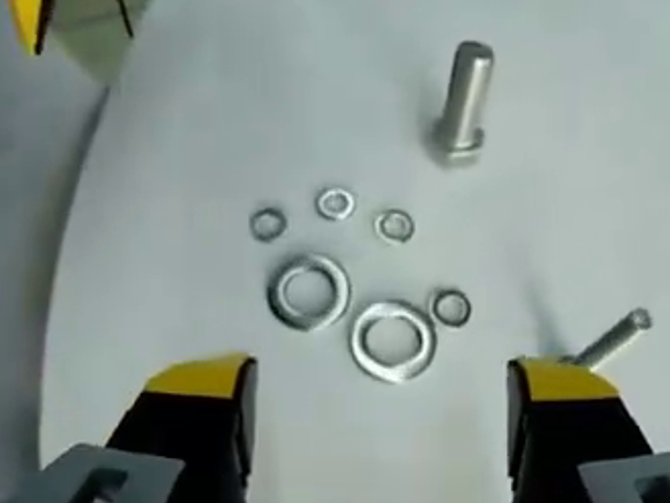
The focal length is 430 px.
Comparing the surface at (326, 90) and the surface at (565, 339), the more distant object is the surface at (326, 90).
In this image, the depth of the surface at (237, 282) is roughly 196 mm.
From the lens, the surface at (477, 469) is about 147 mm away.
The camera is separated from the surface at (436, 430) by 157 mm.
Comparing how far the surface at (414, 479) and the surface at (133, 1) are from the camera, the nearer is the surface at (414, 479).
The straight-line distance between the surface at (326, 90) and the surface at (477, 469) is 230 mm.
